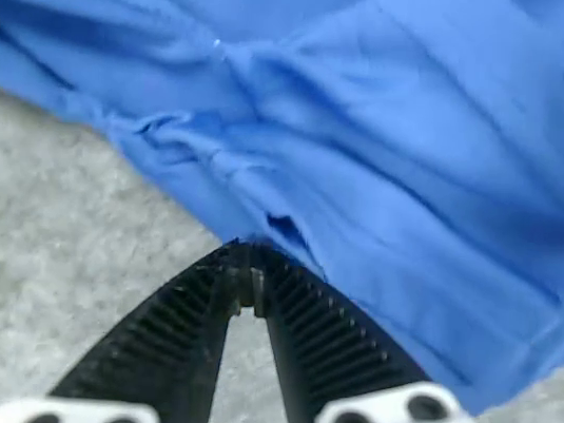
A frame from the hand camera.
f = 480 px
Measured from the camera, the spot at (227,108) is 13 cm away.
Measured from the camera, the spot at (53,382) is 17 cm away.
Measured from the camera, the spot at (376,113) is 13 cm away.
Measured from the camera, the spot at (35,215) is 14 cm away.
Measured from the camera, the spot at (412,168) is 13 cm away.
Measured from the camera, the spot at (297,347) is 10 cm away.
